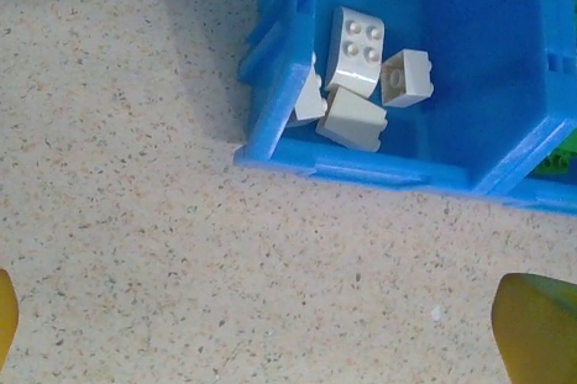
- I need to line up with the small white lego at (x=357, y=32). How far sideways?
- Right: 7.0 cm
- What's the along-axis gap between the gripper tips and the small white lego at (x=357, y=32)?
- About 25.4 cm
